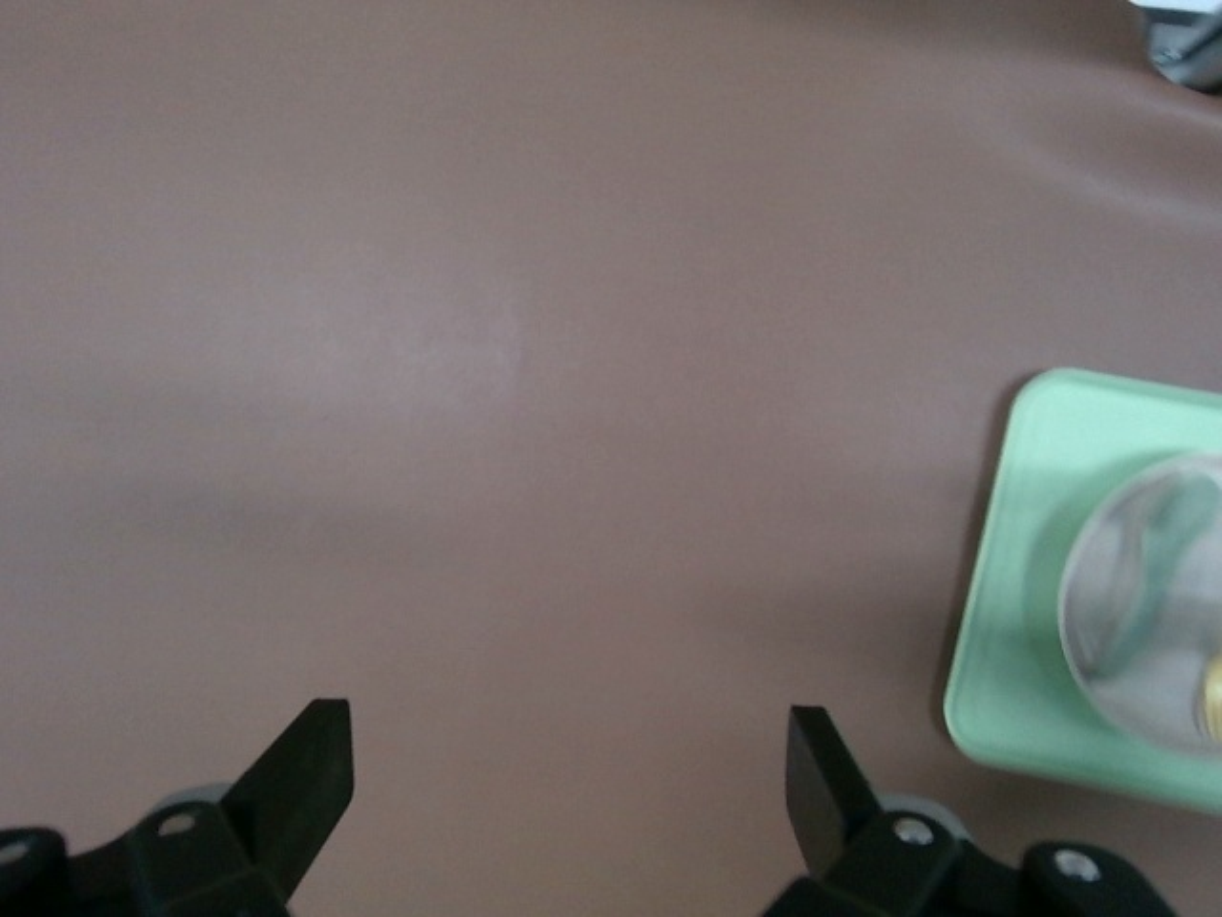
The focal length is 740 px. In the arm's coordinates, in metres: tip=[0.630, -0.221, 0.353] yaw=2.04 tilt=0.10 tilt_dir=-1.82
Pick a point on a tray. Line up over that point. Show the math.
Tray: at (1012, 574)
Where the gripper would land: (641, 544)
Offset right in the picture ≈ 0.249 m
Offset up in the picture ≈ -0.022 m
Picture right, in the arm's axes = (cos(yaw), sin(yaw)) = (cos(2.04), sin(2.04)) = (-0.452, 0.892)
Picture up, in the arm's axes = (-sin(yaw), cos(yaw)) = (-0.892, -0.452)
Move = offset right × picture right + offset up × picture up = 0.249 × (-0.452, 0.892) + (-0.022) × (-0.892, -0.452) = (-0.093, 0.232) m
Goal = tip + move = (0.630, -0.221) + (-0.093, 0.232) = (0.537, 0.011) m
Length of the move = √((-0.093)² + 0.232²) = 0.250 m
Lined up to begin with (within 0.02 m)? 0.250 ≥ 0.02, so no
